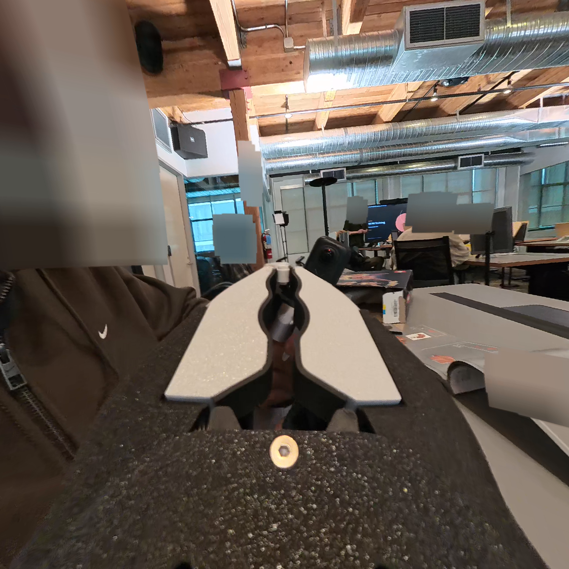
camera to the spot at pixel 168,67 longer than camera to the spot at pixel 436,359?
yes
camera to the spot at pixel 133,391 longer than camera to the spot at pixel 389,1?
no
camera to the spot at pixel 232,87 longer than camera to the spot at pixel 223,157?
no
Where along the depth axis is the spot at pixel 397,27, counting from the camera (centimetres)? Digits only.
214
The spot at pixel 232,87 is how far from the spot at pixel 133,391 (centimetres)? Digits only.
362
The spot at pixel 223,157 and the spot at pixel 436,359: distance (centimetres)? Digits only.
477
Distance, the spot at pixel 397,27 to the spot at pixel 389,1 (centimetres)? Digits only.
79
